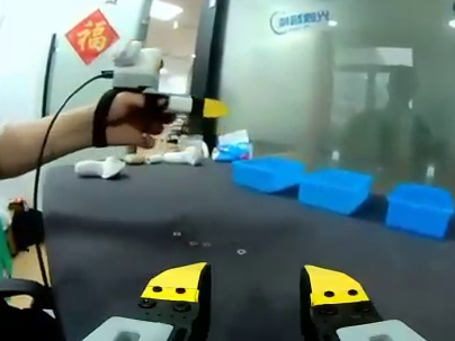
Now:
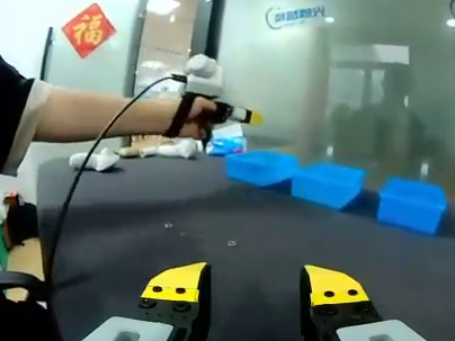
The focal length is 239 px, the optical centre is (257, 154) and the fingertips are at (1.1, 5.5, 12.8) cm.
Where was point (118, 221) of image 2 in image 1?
[124, 227]
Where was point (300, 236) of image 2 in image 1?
[307, 243]
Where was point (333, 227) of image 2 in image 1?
[342, 233]
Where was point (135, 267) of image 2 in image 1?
[141, 272]
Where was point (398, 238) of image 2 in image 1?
[405, 242]
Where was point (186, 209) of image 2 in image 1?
[193, 216]
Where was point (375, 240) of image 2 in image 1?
[383, 244]
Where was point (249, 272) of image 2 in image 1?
[253, 276]
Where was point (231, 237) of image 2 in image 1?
[240, 245]
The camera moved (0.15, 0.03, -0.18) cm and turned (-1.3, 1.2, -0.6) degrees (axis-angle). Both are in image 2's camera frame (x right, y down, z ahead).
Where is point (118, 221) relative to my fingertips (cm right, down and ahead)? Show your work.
In image 1: (124, 227)
Lens distortion: too large to triangulate
Depth by eye ≈ 27.6 cm
Right of the camera ≈ -18.8 cm
Down from the camera ≈ 9.0 cm
From the fingertips = (right, down, depth) - fingertips = (-18.8, 9.0, 27.6) - (1.1, 5.5, 12.8) = (-19.9, 3.5, 14.8) cm
If I closed now, would that point be between the fingertips? no
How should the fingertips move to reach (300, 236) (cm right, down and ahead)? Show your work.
In image 1: (307, 243)
Lens distortion: small
With the camera's turn undone = (307, 243) rotated by (1.3, -1.2, 0.6) degrees = (301, 237)
Disparity in x = 301 - 300 = 1 px, too small to triangulate
Depth by eye ≈ 29.8 cm
Right of the camera ≈ 5.6 cm
Down from the camera ≈ 10.8 cm
From the fingertips = (right, down, depth) - fingertips = (5.6, 10.8, 29.8) - (1.1, 5.5, 12.8) = (4.5, 5.3, 17.0) cm
If I closed now, would that point be between the fingertips? no
